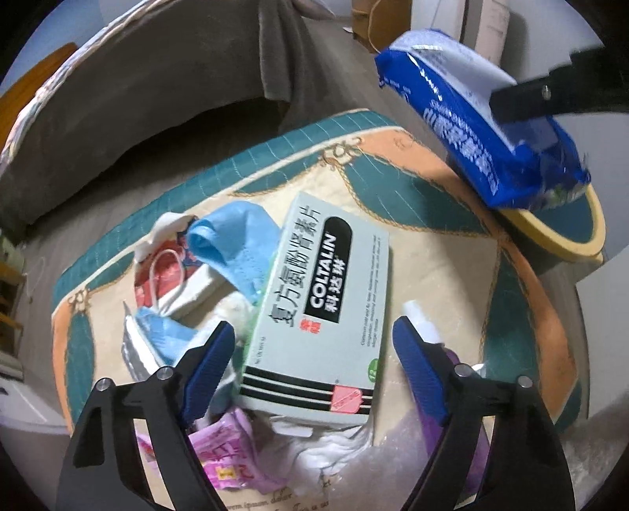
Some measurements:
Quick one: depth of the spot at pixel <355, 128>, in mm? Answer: 224
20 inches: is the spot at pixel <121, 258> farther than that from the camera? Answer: no
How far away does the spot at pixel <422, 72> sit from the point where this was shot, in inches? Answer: 3.5
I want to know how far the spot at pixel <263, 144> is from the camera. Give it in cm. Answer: 22.3
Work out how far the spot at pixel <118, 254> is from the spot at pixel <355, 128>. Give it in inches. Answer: 10.9
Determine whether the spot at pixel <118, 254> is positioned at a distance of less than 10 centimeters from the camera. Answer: no
